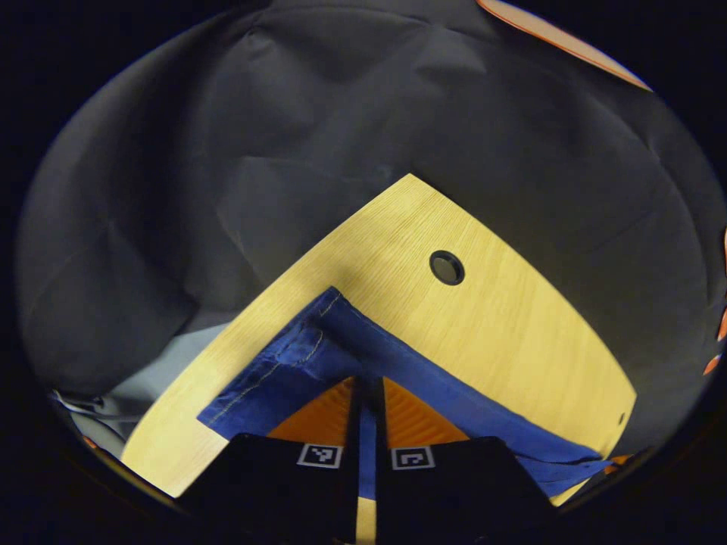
distance the jeans at (298, 363) to the point at (284, 110) ... 0.481 meters
camera proximity the point at (531, 371) vs the point at (449, 394) ... the point at (449, 394)
the jeans at (298, 363) range from camera ... 0.215 meters
nearer the camera, the point at (535, 177) or the point at (284, 110) ... the point at (535, 177)
3D dist the point at (463, 169) to the point at (503, 153) ... 0.081 meters
depth reading for the point at (503, 153) ... 0.273 meters
the point at (463, 169) depth value ... 0.343 meters
sensor-to-point at (521, 141) distance ... 0.236 meters
